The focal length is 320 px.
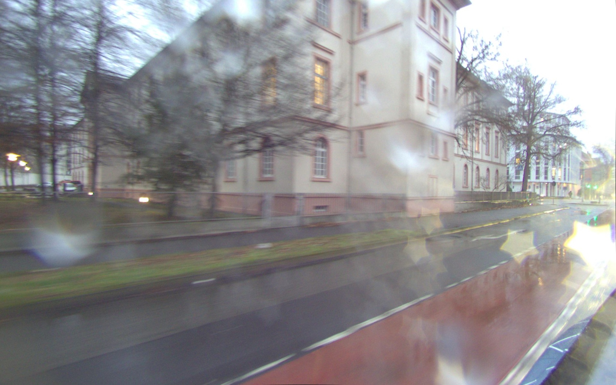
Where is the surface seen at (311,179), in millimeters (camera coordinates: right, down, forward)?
(385, -469, 16479)

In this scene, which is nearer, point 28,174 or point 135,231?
point 135,231

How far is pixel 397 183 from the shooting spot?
16.4 metres

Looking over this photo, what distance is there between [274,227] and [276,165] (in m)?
6.34

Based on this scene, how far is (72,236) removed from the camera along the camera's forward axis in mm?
7345

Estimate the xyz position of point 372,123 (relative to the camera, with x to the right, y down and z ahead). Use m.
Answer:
(3.73, -3.42, 17.41)

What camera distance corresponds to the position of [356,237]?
921 centimetres

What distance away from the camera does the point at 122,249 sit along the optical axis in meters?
7.26

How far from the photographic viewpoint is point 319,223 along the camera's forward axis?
11970 mm

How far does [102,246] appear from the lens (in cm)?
749

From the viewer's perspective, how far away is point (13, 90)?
9.46 metres

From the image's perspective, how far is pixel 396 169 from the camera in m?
16.4

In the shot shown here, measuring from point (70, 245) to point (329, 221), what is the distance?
8.10 m

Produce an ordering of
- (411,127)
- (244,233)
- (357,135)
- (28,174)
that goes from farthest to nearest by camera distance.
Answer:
(28,174) → (357,135) → (411,127) → (244,233)

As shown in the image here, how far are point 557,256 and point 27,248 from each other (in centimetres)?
1190

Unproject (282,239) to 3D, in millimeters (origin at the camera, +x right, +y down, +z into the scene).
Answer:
(-605, 1354, 8908)

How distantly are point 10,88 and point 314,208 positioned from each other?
12.3m

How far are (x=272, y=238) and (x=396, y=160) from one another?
9.77 meters

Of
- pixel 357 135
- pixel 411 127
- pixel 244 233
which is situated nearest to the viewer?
pixel 244 233

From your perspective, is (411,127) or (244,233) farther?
(411,127)

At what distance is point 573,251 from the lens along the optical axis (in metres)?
8.15

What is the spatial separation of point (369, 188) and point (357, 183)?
87 cm
